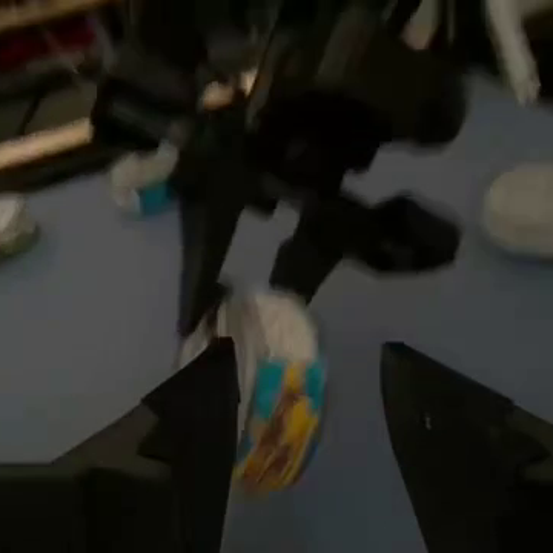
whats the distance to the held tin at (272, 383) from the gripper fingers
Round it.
7 cm
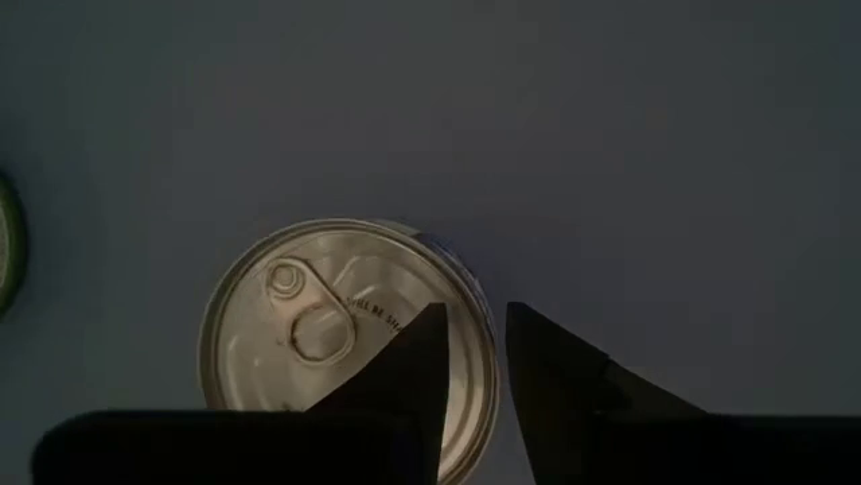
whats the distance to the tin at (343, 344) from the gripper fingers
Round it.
3 cm
